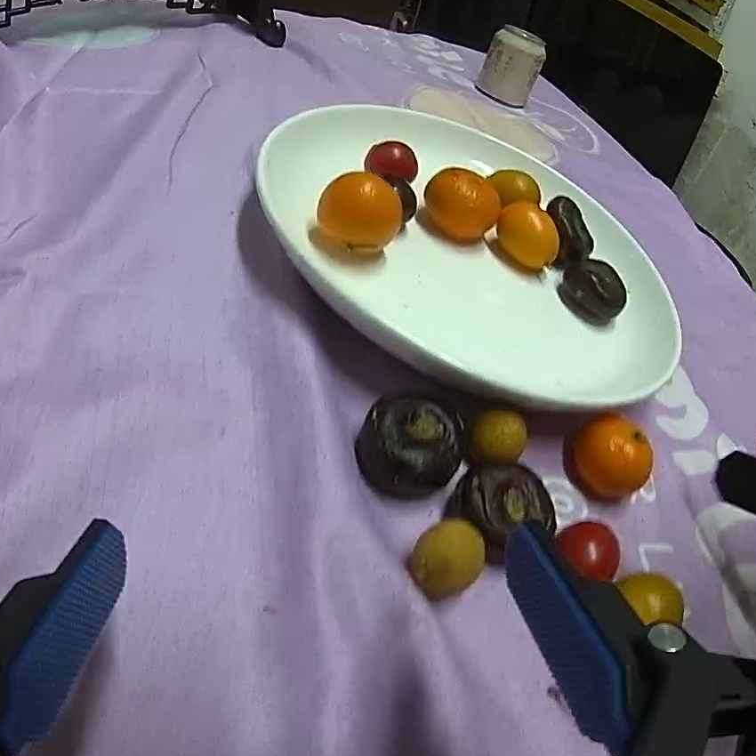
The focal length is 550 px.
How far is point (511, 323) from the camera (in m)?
0.269
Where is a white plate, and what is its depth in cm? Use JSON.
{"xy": [488, 327], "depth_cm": 26.2}
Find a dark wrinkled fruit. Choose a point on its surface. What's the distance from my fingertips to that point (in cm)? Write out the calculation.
Where the fingertips would meet: pixel (311, 519), depth ≈ 13.1 cm
Dark wrinkled fruit: pixel (409, 447), depth ≈ 18.8 cm
Forward = object depth - fingertip depth = 18.8 - 13.1 = 5.7 cm
Right of the fingertips ≈ 3.4 cm
Down from the fingertips ≈ -1.0 cm
Distance = sqrt(forward^2 + right^2 + down^2) = sqrt(5.7^2 + 3.4^2 + (-1.0)^2) = 6.7 cm
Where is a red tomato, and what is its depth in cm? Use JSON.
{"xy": [591, 548], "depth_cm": 17.1}
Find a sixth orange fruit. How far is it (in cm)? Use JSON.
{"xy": [612, 455], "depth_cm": 20.4}
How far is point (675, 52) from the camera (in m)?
1.082
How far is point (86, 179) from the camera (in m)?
0.269
